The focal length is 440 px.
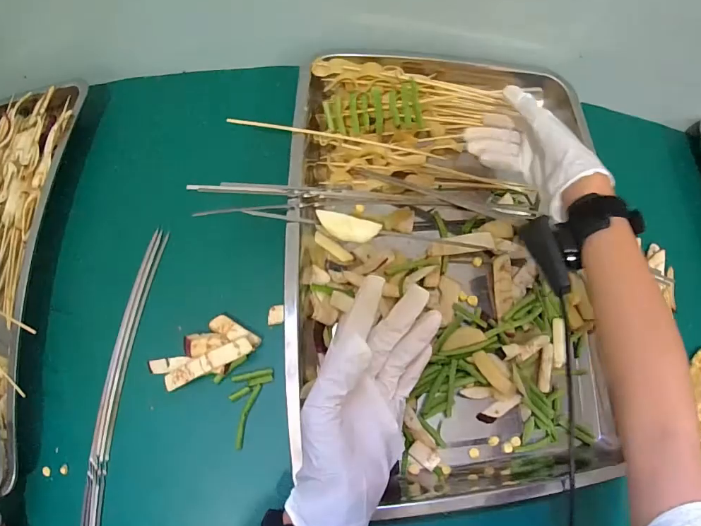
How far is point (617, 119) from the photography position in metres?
0.577

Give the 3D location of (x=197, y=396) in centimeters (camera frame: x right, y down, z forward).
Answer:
(-14.6, 11.8, 37.5)

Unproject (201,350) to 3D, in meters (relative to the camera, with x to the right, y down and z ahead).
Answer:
(-0.139, 0.076, 0.378)

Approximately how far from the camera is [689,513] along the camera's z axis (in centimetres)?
16.2

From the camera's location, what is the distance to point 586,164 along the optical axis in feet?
1.056

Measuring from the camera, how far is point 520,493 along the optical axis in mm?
313

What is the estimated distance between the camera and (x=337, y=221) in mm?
396

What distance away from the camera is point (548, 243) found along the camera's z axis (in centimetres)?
35.1

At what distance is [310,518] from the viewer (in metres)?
0.262

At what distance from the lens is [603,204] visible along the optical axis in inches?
12.01

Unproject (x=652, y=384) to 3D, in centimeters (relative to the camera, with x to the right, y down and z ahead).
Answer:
(19.6, 7.8, 22.8)

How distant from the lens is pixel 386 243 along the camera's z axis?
17.29 inches
